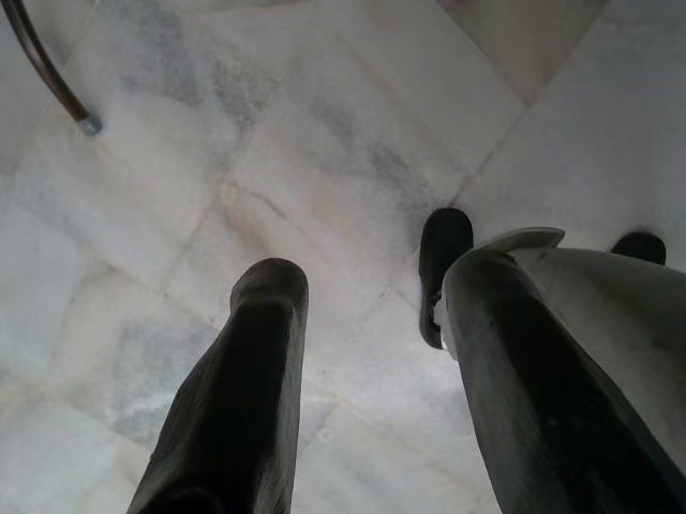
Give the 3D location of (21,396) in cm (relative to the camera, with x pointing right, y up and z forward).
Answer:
(-48.4, -21.2, 63.9)

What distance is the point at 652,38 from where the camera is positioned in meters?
0.494

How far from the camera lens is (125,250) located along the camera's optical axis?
1.940 feet

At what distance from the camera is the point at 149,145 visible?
563mm

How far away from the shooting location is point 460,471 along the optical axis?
60.6 centimetres

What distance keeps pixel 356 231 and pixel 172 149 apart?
0.263 m

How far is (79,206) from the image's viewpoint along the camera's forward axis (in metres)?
0.585

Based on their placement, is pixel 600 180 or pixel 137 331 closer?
pixel 600 180

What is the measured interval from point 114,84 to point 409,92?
1.235 feet

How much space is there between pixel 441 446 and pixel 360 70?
1.681 feet

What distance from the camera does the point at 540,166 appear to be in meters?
0.530

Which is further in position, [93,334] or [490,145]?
[93,334]

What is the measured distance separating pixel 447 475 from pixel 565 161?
454mm

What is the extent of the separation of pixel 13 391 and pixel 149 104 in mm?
474

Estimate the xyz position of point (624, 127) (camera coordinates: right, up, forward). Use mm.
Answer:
(332, 152, 513)

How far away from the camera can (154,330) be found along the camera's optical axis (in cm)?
60.7

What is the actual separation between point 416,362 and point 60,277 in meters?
0.511

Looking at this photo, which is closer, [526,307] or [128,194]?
[526,307]

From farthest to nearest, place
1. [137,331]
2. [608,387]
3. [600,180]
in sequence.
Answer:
[137,331] → [600,180] → [608,387]

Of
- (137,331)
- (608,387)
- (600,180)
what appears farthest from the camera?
(137,331)

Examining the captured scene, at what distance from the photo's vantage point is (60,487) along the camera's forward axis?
2.173 ft

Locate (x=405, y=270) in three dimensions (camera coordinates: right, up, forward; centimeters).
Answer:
(7.7, -2.0, 56.8)

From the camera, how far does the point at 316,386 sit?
603 mm
